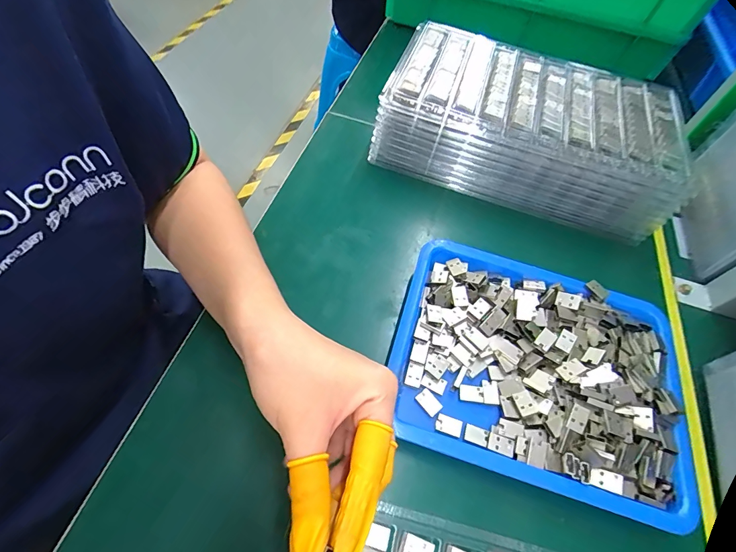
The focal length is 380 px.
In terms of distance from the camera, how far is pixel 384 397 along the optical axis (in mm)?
194

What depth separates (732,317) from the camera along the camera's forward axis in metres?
0.356

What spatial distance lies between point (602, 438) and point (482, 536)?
0.334 feet

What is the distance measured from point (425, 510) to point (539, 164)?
309 millimetres

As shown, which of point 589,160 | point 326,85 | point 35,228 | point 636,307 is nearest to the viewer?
point 35,228

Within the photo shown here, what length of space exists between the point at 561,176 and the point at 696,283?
0.166 meters

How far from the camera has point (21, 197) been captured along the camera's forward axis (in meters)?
0.176

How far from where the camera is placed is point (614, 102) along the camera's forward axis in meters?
0.396

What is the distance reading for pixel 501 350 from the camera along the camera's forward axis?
0.301 meters

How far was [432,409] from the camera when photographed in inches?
11.00

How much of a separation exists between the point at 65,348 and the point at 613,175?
1.446 feet

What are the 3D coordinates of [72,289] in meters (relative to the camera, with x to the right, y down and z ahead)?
(-0.166, 0.007, 0.216)

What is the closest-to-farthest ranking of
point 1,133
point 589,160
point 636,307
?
point 1,133
point 636,307
point 589,160

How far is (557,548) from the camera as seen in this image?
0.246 m

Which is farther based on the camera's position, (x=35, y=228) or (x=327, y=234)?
(x=327, y=234)

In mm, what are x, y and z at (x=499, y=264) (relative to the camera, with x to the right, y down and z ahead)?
(116, -10, 336)

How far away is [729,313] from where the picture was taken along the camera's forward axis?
1.158ft

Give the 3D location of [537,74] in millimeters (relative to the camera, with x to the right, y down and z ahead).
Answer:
(184, -219, 416)

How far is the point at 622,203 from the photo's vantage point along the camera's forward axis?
0.368m

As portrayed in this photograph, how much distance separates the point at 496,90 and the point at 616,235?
19.1cm

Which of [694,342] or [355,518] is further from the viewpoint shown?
[694,342]

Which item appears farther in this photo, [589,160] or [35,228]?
[589,160]

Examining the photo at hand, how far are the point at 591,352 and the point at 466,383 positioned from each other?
0.328ft
